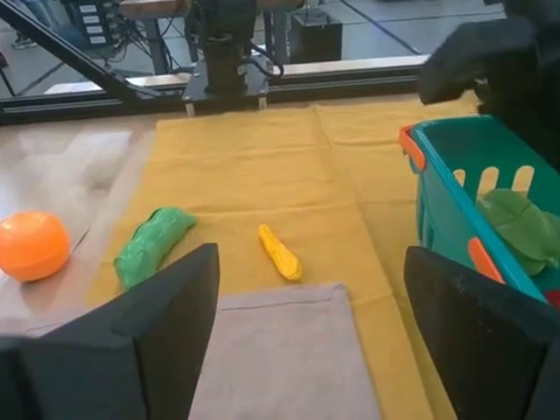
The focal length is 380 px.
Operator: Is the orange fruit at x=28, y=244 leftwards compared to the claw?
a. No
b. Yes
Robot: b. Yes
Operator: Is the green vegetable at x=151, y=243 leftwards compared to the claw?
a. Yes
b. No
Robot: a. Yes
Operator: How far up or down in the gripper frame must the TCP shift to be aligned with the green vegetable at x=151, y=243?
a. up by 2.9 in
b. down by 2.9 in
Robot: b. down by 2.9 in
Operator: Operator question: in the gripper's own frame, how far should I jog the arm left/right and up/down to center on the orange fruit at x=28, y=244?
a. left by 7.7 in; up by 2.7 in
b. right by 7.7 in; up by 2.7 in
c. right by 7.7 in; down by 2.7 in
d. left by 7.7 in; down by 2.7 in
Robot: d. left by 7.7 in; down by 2.7 in
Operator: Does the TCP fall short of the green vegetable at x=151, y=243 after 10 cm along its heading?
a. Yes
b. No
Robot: a. Yes
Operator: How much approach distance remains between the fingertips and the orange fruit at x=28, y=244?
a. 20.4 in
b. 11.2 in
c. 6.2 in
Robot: c. 6.2 in
